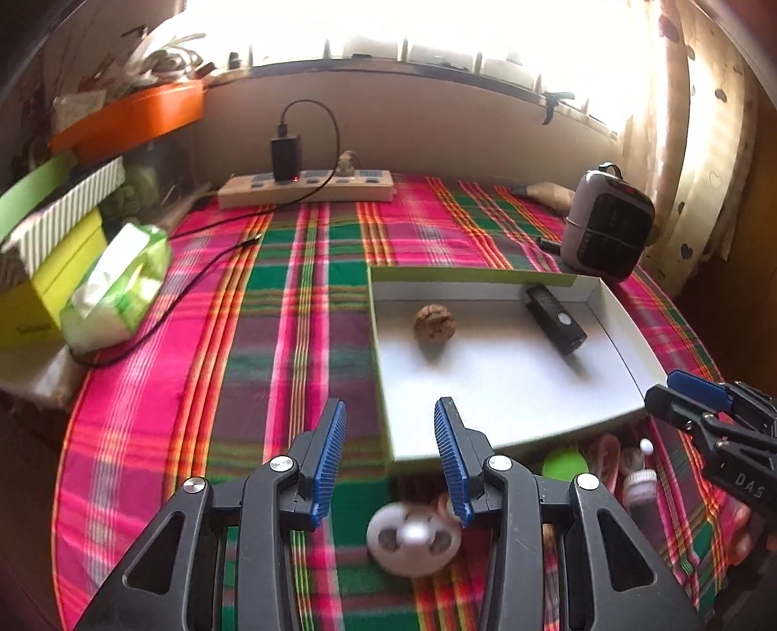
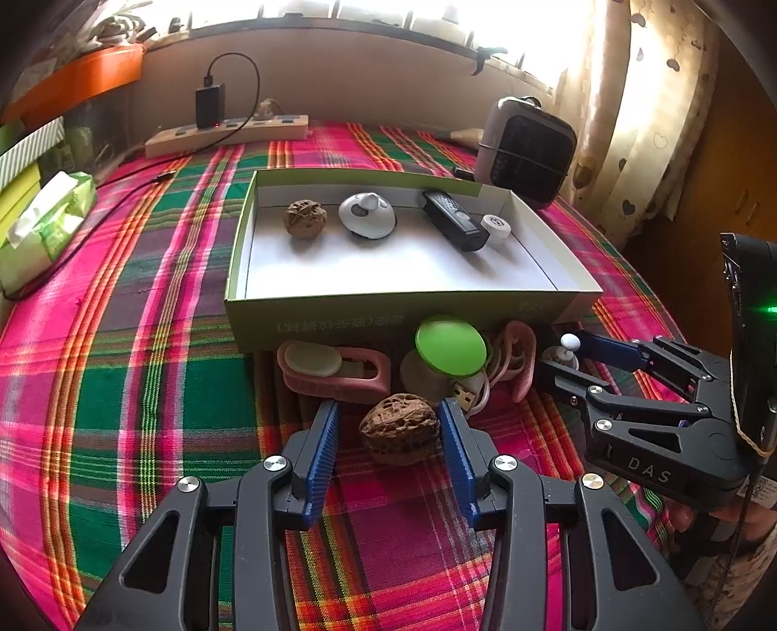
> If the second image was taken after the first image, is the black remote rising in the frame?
yes
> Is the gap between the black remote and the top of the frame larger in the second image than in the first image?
no
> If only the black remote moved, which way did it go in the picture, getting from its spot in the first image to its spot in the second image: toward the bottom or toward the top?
toward the top
